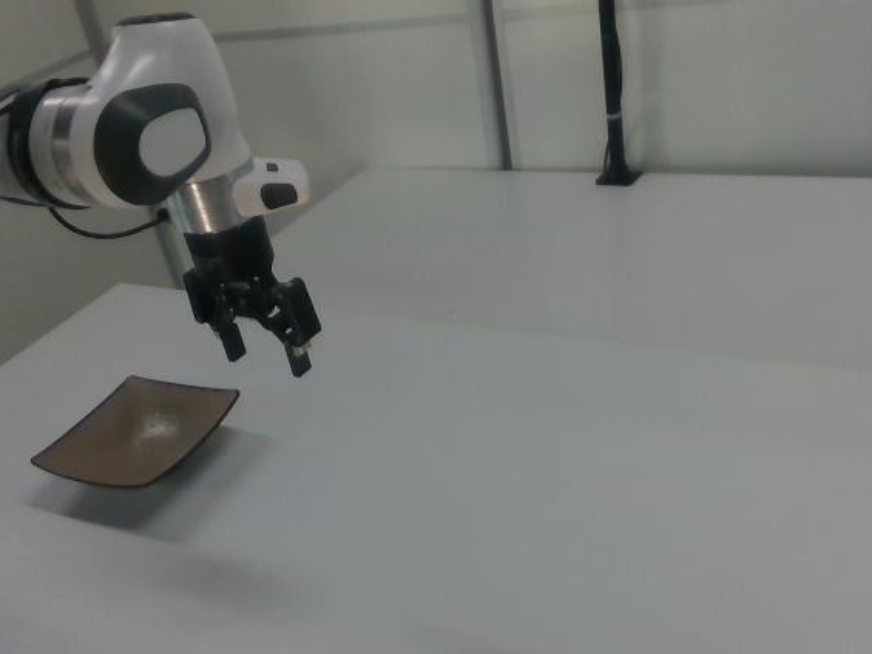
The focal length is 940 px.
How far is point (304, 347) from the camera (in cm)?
92.1
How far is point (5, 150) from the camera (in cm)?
75.0
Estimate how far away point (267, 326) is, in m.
0.90
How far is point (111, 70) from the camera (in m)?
0.74
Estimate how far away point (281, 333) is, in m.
0.90
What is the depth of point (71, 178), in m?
0.73
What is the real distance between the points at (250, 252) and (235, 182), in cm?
7.0
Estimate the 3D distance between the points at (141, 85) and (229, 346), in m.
0.31
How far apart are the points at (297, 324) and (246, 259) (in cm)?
7.6
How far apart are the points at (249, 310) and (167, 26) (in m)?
0.27
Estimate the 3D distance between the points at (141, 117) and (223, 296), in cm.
23.1
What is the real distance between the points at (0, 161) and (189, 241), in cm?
17.3
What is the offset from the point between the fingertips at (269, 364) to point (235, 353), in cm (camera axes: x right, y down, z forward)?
-3.8, -1.1, 1.7
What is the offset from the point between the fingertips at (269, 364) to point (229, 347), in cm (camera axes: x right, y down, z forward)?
-4.3, -1.8, 0.9
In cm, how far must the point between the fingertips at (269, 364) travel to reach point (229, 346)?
4.8
